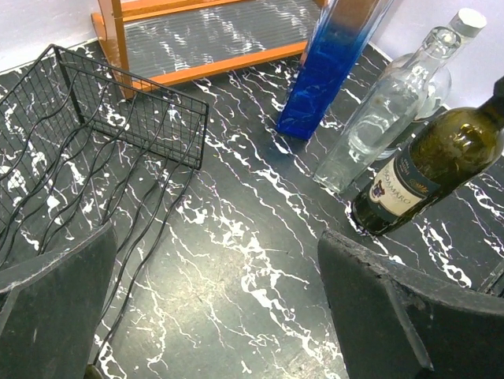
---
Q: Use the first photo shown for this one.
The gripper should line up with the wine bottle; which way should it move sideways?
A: Right
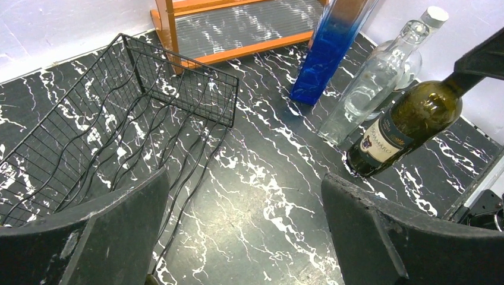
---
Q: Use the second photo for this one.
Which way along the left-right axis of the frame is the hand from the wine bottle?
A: Left
